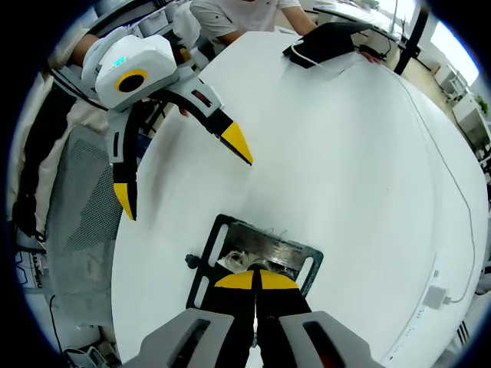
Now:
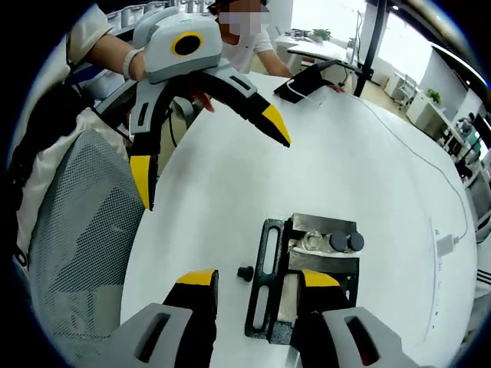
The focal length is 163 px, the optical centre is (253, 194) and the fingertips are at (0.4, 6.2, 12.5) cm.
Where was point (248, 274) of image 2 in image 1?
[192, 262]
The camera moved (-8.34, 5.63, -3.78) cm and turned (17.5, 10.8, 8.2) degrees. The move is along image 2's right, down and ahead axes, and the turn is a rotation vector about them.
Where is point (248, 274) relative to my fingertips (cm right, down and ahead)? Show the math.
Match in image 1: (192, 262)
Lens distortion: too large to triangulate
Depth by eye ≈ 16.9 cm
Right of the camera ≈ -0.6 cm
Down from the camera ≈ 9.0 cm
Offset = (right, down, depth) − fingertips = (-0.6, 9.0, 16.9) − (0.4, 6.2, 12.5) = (-1.0, 2.8, 4.4) cm
Between the fingers? no
